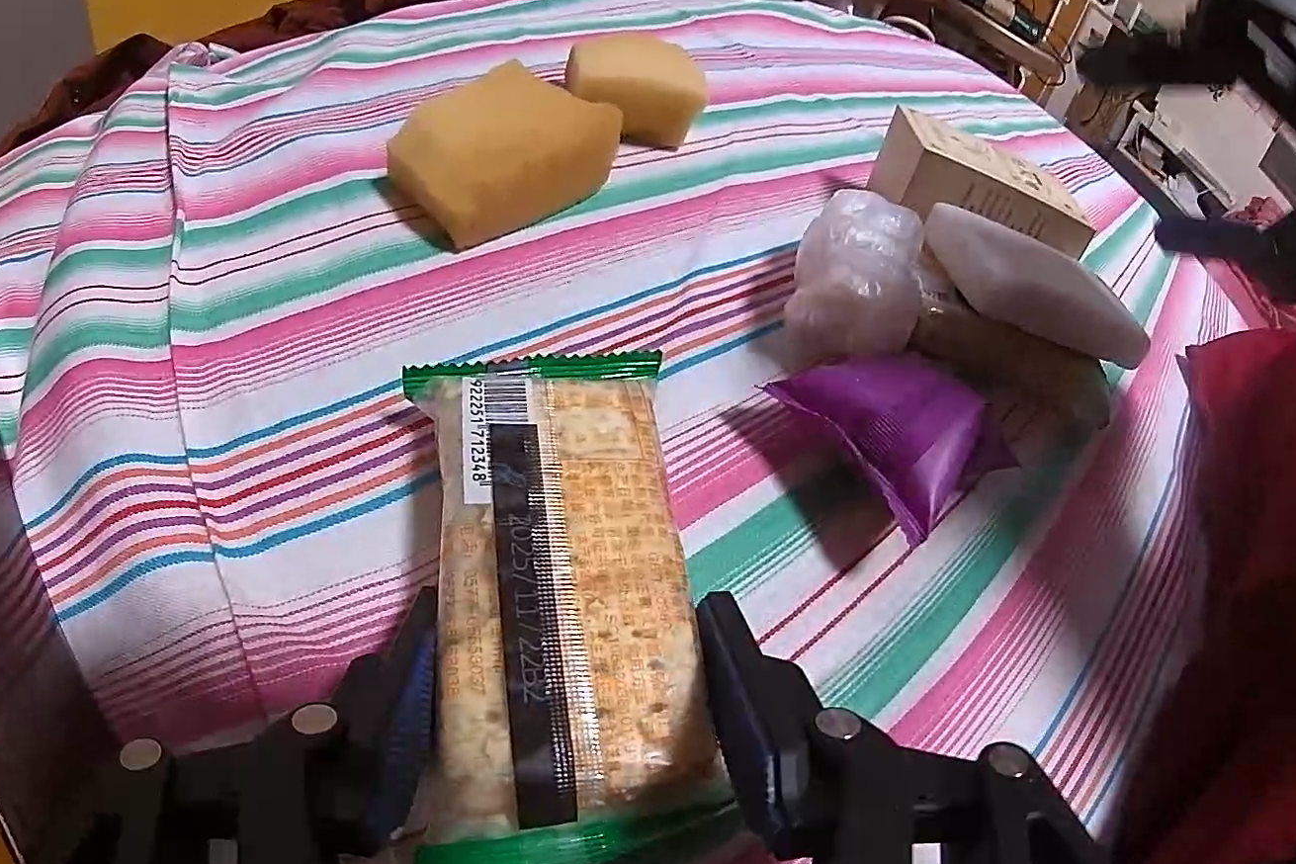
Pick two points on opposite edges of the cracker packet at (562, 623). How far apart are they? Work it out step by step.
Real size ≈ 4.4 cm
Endpoints: (439, 628), (693, 619)
Apparent size = sqrt((693 - 439)^2 + (628 - 619)^2) = 254 px
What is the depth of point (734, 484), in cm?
14.5
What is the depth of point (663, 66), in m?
0.224
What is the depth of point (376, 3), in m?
0.454
